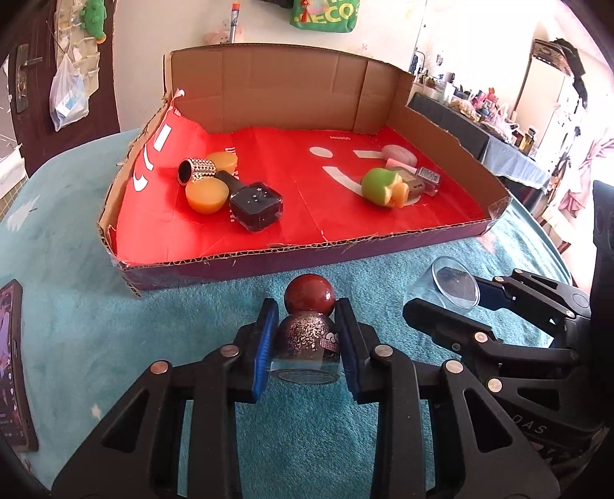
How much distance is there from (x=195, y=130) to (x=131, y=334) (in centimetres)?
26.0

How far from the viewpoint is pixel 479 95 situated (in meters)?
1.086

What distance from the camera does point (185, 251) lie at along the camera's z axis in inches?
5.97

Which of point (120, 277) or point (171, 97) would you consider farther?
point (171, 97)

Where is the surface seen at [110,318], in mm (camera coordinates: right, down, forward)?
(-131, 49, 115)

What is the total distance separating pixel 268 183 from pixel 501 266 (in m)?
0.282

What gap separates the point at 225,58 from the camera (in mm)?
223

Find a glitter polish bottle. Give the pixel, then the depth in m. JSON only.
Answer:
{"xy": [307, 338], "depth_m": 0.092}

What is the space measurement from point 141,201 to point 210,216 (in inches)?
2.40

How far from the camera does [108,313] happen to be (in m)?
0.117

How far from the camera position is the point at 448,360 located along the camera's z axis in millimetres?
67

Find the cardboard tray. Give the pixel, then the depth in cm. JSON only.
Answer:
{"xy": [307, 250], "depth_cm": 13.1}

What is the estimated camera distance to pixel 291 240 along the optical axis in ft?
0.590

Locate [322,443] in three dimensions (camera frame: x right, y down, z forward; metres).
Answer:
(0.009, 0.105, 0.092)

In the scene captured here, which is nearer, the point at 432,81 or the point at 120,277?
the point at 120,277

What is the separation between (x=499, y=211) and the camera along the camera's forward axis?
0.626 ft

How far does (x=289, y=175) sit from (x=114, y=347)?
220 millimetres

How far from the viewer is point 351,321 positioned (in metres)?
0.097

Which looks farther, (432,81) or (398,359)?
(432,81)
